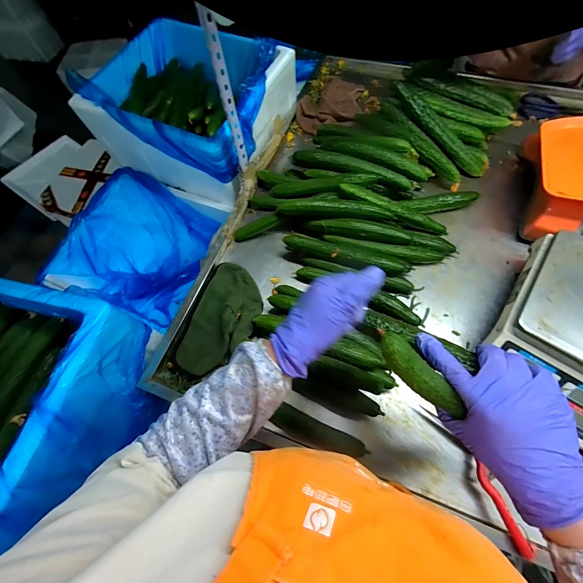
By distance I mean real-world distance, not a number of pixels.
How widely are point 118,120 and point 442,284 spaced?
811 mm

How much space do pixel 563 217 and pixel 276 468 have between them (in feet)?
2.318

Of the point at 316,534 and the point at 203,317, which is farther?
the point at 203,317

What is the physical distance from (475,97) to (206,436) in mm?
939

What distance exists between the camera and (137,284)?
90.8cm

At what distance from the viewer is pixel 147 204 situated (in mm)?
890

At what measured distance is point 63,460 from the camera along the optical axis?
0.427 m

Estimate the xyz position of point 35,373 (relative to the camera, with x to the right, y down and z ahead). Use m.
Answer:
(-0.471, 0.152, 0.537)

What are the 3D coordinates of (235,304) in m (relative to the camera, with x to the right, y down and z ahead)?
(-0.111, 0.026, 0.577)

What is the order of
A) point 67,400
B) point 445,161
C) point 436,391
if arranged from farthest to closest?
point 445,161 → point 67,400 → point 436,391

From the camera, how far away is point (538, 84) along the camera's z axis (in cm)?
80.1

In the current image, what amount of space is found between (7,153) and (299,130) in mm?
1990

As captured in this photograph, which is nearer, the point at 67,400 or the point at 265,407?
the point at 265,407

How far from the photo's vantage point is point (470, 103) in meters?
0.725

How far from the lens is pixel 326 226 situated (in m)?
0.623

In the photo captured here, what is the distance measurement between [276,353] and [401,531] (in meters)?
0.171

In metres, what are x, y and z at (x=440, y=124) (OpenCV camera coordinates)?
(0.343, -0.384, 0.672)

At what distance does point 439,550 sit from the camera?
0.646ft

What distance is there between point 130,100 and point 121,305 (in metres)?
0.572

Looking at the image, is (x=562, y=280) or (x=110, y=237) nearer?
(x=562, y=280)

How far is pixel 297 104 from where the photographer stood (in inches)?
32.40

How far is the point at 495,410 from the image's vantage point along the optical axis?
269mm

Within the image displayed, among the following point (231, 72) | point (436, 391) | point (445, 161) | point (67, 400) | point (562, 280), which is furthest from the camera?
point (231, 72)
